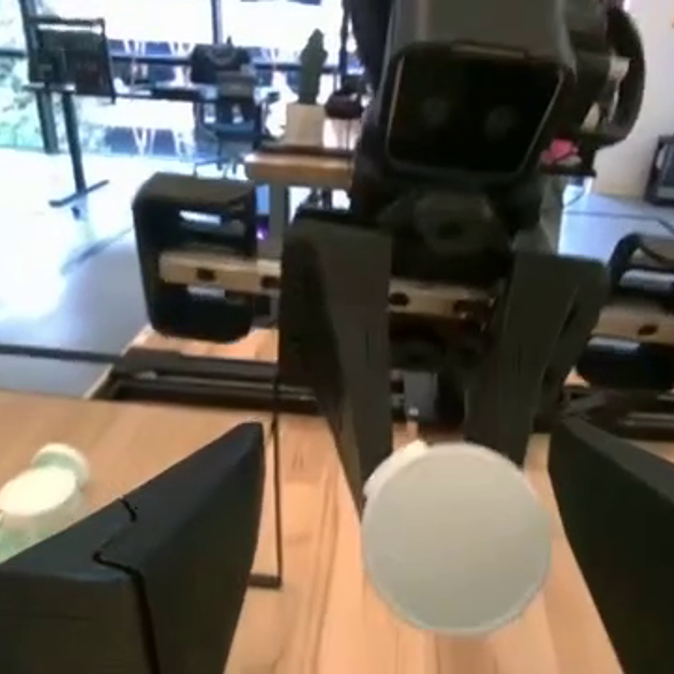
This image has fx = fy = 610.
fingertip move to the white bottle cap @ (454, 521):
right: 0.006m; down: 0.003m; back: 0.017m
